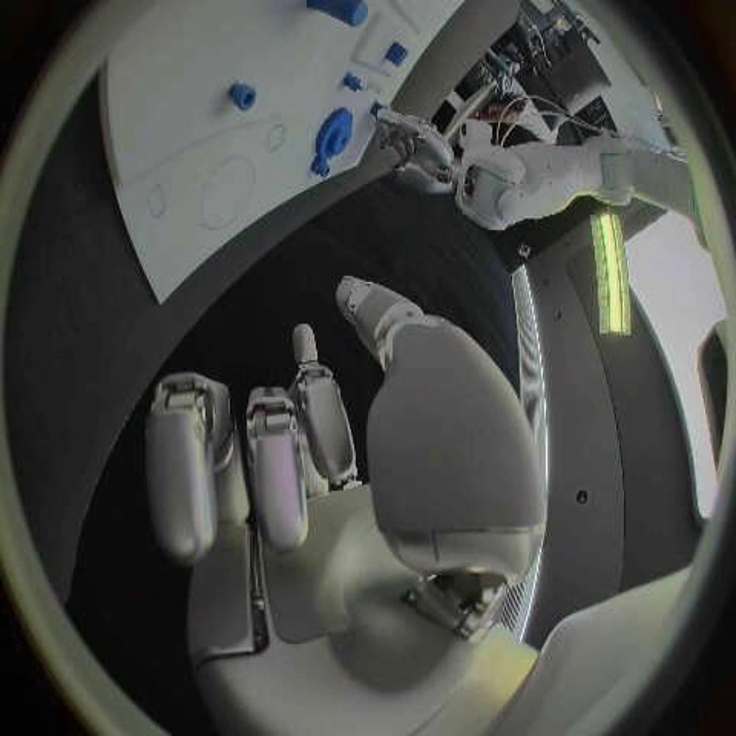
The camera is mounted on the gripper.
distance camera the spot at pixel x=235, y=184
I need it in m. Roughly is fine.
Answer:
Approximately 0.14 meters.
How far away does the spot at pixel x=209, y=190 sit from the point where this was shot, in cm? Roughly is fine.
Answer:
Approximately 11 centimeters.
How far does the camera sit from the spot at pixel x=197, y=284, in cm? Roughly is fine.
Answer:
Approximately 18 centimeters.
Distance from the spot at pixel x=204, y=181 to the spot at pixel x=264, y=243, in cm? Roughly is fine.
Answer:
Approximately 17 centimeters.
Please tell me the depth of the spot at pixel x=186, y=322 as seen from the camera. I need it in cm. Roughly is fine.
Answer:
Approximately 19 centimeters.
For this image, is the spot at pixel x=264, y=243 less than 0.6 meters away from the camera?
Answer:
Yes.
